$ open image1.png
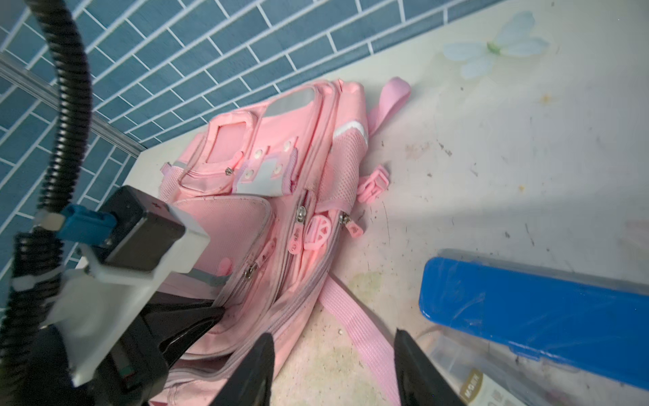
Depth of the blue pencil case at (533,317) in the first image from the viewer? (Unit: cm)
About 15.6cm

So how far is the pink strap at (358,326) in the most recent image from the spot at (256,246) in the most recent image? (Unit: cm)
About 12.7cm

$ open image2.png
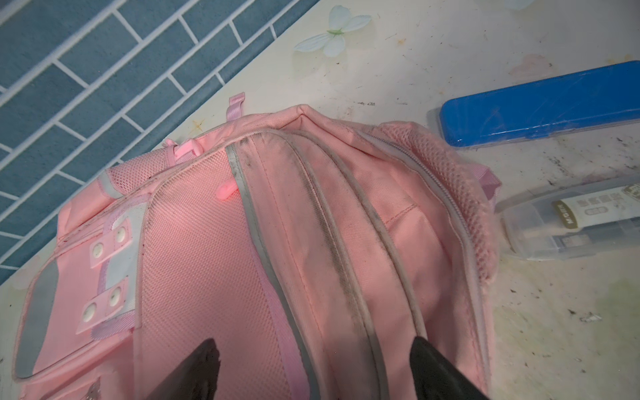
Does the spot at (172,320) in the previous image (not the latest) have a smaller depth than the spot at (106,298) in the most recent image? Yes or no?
Yes

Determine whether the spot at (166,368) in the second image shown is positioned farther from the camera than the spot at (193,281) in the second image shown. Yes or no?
No

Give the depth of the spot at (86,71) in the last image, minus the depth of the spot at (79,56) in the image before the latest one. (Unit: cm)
21.3cm

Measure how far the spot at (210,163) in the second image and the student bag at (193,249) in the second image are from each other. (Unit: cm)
About 7.2cm

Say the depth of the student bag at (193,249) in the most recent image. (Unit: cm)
About 17.3cm

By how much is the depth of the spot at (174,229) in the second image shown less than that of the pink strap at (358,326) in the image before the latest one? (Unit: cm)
3.2cm

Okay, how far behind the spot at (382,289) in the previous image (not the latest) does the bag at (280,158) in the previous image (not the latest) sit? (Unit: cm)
About 7.5cm

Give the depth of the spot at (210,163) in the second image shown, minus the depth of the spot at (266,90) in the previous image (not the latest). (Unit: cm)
-33.1cm

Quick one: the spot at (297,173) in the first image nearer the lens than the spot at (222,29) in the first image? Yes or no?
Yes

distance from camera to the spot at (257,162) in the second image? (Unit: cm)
About 17.8cm

